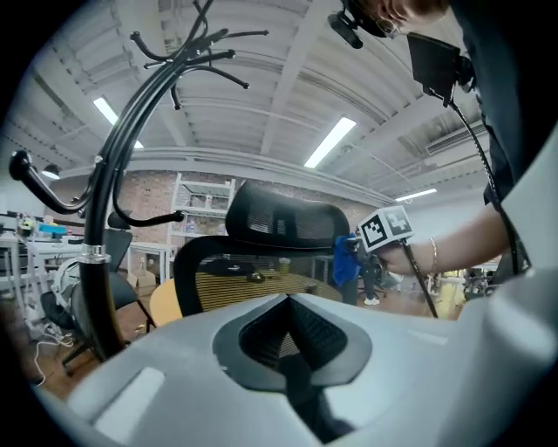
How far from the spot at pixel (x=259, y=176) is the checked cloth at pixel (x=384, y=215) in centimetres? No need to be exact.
I don't see a checked cloth.
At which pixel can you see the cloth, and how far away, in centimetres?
(x=346, y=259), 37 centimetres
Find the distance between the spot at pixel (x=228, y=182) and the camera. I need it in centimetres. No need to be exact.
206 centimetres, roughly.
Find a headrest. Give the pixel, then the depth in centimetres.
(x=283, y=222), 32 centimetres
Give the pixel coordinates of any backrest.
(x=196, y=267)
